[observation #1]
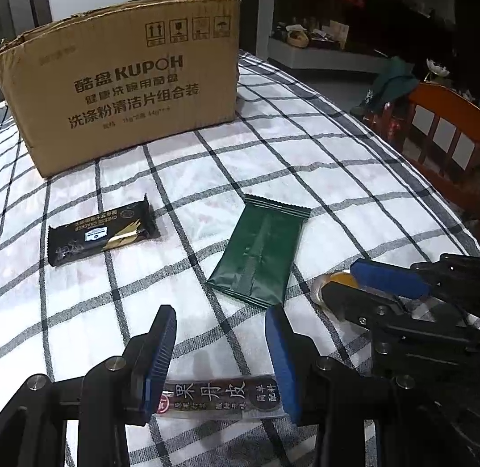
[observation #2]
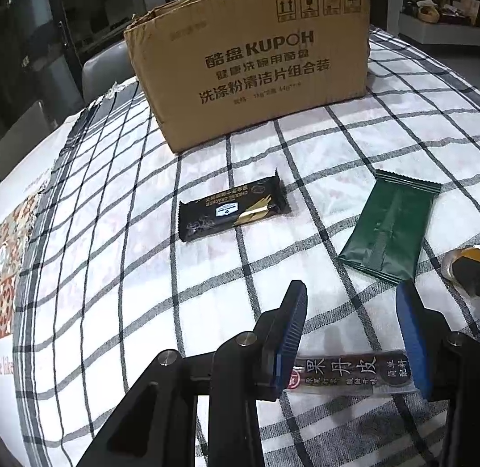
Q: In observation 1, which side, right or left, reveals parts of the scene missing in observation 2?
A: right
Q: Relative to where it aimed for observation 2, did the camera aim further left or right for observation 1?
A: right
